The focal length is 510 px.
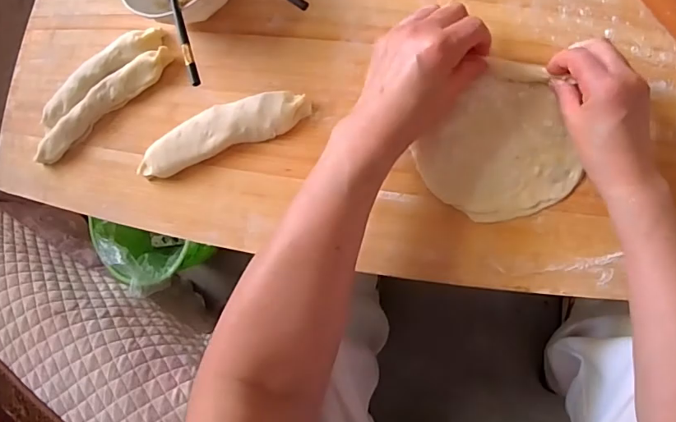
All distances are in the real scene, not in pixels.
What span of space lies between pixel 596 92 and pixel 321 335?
263 mm

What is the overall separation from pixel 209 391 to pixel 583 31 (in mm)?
430

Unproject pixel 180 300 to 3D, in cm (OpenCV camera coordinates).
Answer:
(-26.6, 15.1, 80.7)

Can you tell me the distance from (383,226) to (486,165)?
103 mm

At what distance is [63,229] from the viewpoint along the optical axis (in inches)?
33.78

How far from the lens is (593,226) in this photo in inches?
15.76

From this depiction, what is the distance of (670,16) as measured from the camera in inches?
14.35

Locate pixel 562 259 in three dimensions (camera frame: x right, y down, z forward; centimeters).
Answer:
(18.9, 4.4, 40.3)

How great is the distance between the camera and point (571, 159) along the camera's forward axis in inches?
15.73

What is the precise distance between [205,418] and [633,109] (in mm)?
368

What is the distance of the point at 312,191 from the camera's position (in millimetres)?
372

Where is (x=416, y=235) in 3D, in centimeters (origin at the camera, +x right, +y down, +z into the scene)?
(6.7, 2.1, 43.1)

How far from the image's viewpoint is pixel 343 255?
14.32 inches

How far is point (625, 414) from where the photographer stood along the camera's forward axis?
36.0 cm

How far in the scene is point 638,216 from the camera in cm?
31.8

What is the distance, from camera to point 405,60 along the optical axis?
1.187ft
